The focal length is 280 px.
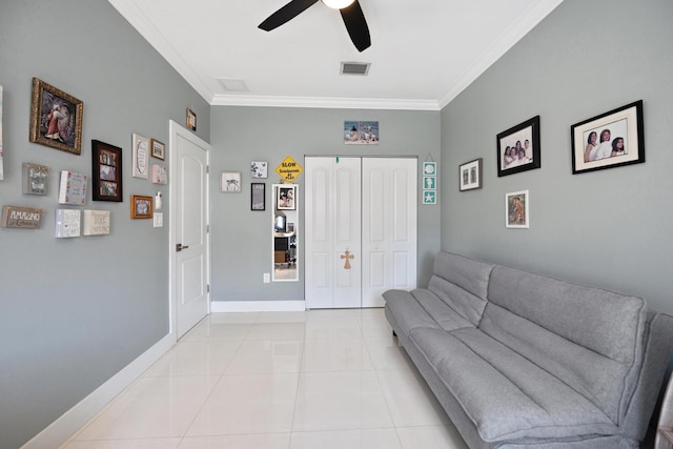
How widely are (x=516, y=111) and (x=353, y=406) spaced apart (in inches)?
101

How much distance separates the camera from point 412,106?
381 centimetres

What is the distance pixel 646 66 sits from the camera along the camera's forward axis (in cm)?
142

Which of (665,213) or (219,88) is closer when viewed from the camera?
(665,213)

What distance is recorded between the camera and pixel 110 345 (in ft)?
6.35

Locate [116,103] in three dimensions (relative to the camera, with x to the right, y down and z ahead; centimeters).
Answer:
(-155, -85, 200)

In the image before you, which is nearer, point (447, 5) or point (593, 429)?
point (593, 429)

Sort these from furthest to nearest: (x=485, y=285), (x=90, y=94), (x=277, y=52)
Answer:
(x=277, y=52), (x=485, y=285), (x=90, y=94)

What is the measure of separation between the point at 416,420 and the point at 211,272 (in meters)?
2.92

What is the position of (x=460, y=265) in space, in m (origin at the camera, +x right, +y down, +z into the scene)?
(1.11, 0.37, 2.55)

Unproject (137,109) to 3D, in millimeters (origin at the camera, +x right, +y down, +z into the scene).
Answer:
(-1563, -899, 2232)

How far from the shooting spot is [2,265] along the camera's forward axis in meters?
1.29

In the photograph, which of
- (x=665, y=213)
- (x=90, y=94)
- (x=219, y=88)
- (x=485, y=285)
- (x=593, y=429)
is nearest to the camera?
(x=593, y=429)

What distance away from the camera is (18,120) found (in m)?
1.34

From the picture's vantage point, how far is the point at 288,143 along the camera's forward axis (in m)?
3.74

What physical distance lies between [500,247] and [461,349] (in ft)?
4.20

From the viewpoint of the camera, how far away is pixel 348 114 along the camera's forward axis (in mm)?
3777

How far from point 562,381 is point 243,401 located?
6.05ft

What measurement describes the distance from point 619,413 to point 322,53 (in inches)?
122

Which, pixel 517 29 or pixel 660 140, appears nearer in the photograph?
pixel 660 140

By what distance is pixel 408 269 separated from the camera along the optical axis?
12.8 ft

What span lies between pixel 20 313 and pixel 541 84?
11.2 feet

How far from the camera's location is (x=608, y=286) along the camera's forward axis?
1613 mm
